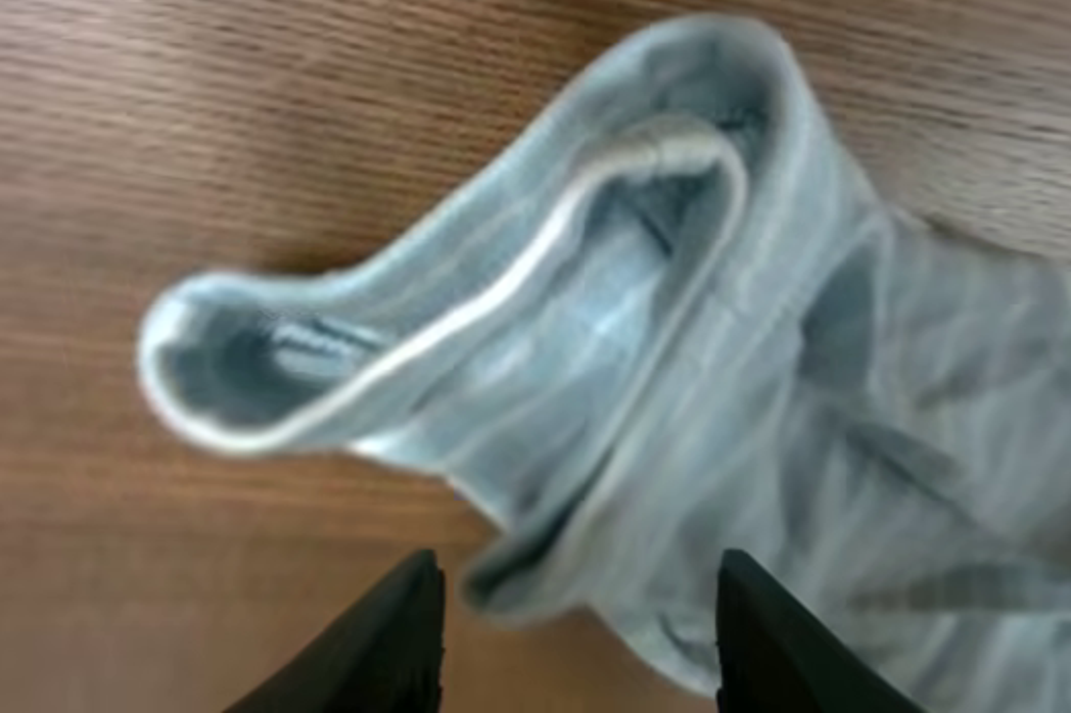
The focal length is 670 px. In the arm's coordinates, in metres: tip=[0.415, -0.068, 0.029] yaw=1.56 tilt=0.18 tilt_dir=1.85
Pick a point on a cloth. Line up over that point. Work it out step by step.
Cloth: at (599, 378)
Where the gripper would land: (550, 452)
Error right in the image ~ 0.010 m
Error up in the image ~ 0.015 m
Image right, in the arm's axes = (cos(yaw), sin(yaw)) = (cos(1.56), sin(1.56)) = (0.011, 1.000)
Image up, in the arm's axes = (-sin(yaw), cos(yaw)) = (-1.000, 0.011)
Move = error right * image right + error up * image up = 0.010 * (0.011, 1.000) + 0.015 * (-1.000, 0.011) = (-0.015, 0.010) m
New position = tip + move = (0.415, -0.068) + (-0.015, 0.010) = (0.400, -0.058) m
Length of the move = sqrt((-0.015)**2 + 0.010**2) = 0.018 m
Lined up already (within 0.02 m)? 0.018 < 0.02, so yes
